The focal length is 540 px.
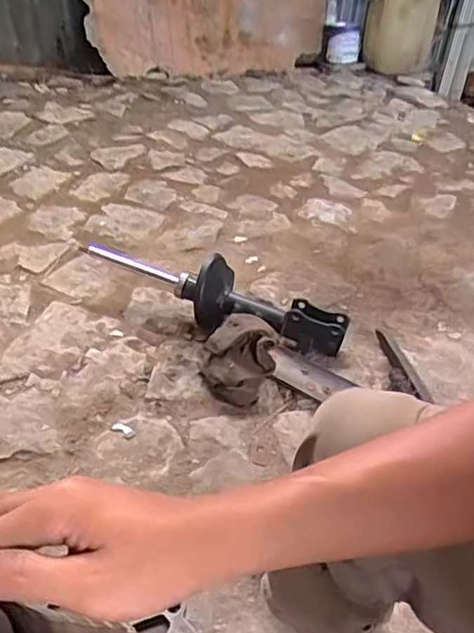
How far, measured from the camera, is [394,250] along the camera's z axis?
4.906ft

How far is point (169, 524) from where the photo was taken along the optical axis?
252 millimetres

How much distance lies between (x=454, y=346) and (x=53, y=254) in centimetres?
98.2

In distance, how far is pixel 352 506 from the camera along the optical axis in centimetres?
27.3

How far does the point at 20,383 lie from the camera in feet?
3.440

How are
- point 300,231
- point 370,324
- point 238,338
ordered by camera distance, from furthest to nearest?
point 300,231, point 370,324, point 238,338

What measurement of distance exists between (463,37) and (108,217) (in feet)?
6.062

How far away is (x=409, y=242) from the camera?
1.516 m

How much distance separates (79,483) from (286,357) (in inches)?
33.07

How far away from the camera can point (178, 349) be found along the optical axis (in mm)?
1135

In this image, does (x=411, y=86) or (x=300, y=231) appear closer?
(x=300, y=231)

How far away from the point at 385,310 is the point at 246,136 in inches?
36.76

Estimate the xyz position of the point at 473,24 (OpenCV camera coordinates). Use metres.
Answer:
(1.002, -1.230, 2.385)

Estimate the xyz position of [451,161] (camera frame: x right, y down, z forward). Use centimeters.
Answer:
(73.5, -52.4, 188.8)

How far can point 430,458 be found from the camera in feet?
0.960

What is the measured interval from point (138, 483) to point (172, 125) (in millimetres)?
1430

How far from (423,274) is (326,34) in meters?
1.429

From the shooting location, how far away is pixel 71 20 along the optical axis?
6.964 ft

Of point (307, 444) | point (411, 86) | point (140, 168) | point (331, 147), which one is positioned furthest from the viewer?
point (411, 86)

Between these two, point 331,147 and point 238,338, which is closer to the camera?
point 238,338

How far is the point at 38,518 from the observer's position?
0.234 m

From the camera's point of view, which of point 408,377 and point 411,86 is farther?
point 411,86

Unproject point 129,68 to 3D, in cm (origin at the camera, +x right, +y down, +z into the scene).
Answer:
(-42.8, -98.2, 224.9)
